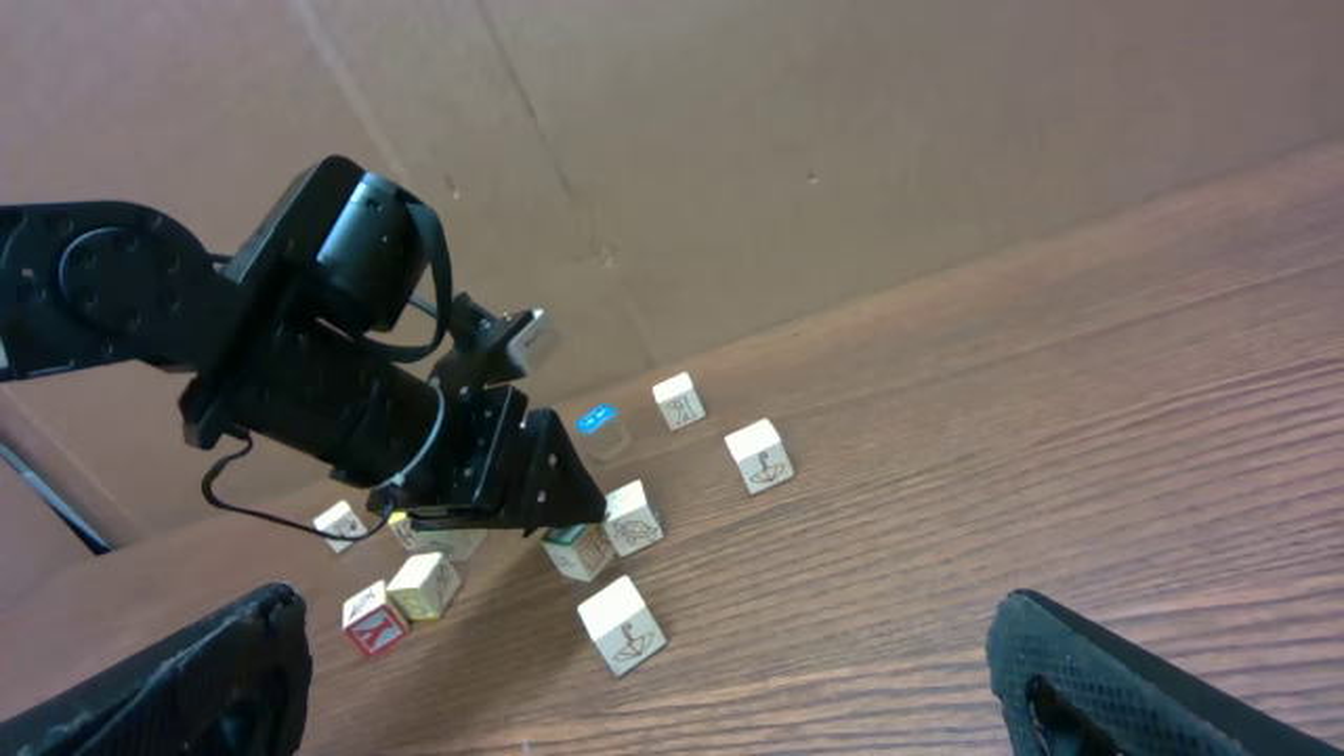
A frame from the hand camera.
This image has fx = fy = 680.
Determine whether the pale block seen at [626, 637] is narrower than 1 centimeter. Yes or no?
no
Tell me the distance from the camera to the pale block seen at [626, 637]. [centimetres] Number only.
33.2
